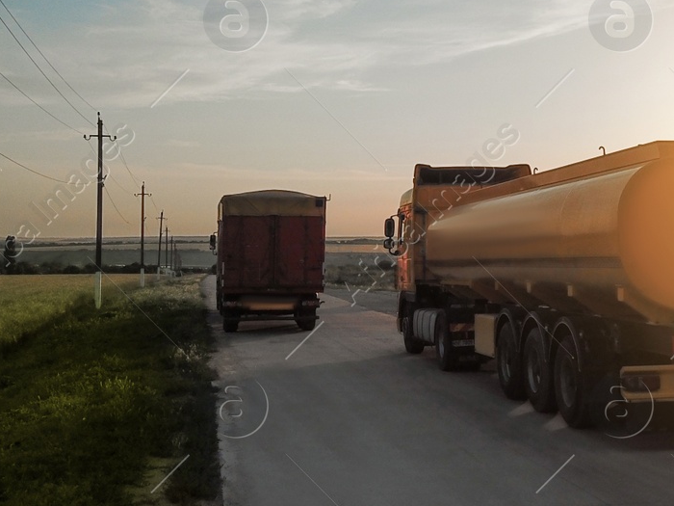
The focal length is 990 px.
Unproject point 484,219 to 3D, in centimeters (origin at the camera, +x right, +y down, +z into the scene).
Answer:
(229, -51, 1509)

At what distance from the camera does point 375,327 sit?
28.8 m

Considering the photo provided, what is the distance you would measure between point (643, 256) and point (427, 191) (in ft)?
32.4

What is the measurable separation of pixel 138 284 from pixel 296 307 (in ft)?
153

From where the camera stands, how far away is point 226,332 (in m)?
27.7

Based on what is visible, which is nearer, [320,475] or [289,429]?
[320,475]

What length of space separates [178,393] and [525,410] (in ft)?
17.5

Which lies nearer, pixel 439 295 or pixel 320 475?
pixel 320 475

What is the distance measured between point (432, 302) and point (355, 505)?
11.7 metres

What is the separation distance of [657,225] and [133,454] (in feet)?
19.5

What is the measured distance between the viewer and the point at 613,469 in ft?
30.8

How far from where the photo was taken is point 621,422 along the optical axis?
1135 centimetres

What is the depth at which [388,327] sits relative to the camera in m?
28.9

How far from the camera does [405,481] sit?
9.13m

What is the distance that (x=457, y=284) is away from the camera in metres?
17.0

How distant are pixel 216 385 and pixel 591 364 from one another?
7227 mm

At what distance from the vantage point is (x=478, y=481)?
9.02 metres

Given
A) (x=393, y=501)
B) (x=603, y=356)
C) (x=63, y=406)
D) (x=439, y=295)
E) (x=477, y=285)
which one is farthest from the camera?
(x=439, y=295)

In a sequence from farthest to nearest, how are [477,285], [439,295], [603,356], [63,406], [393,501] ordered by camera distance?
[439,295] → [477,285] → [63,406] → [603,356] → [393,501]

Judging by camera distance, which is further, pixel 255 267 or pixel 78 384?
pixel 255 267

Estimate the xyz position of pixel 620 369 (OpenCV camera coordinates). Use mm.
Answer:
(3072, 1265, 10529)

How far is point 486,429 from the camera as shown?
11.7 meters

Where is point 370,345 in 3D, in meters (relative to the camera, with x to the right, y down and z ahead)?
(0.79, 2.11, 22.75)
